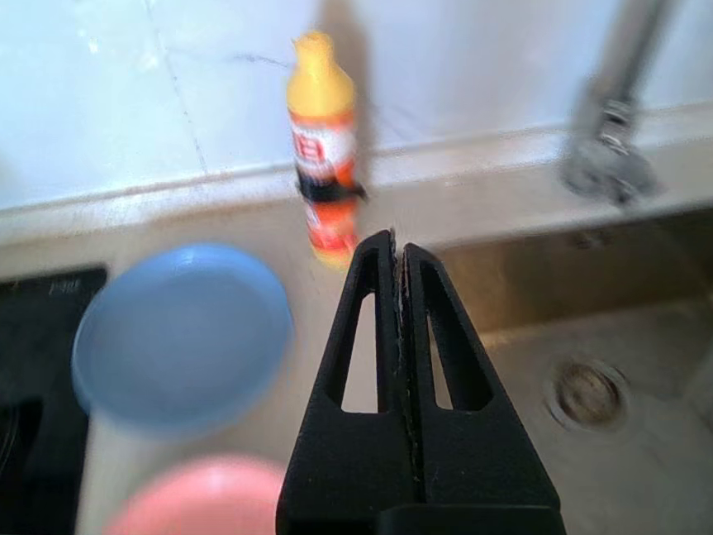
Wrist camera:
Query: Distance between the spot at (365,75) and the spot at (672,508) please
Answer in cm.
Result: 60.2
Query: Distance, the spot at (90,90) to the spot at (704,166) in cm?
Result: 72.1
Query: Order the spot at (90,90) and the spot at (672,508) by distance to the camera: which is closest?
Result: spot at (90,90)
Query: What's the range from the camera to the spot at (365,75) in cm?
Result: 57.3
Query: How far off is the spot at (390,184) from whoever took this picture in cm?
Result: 69.3
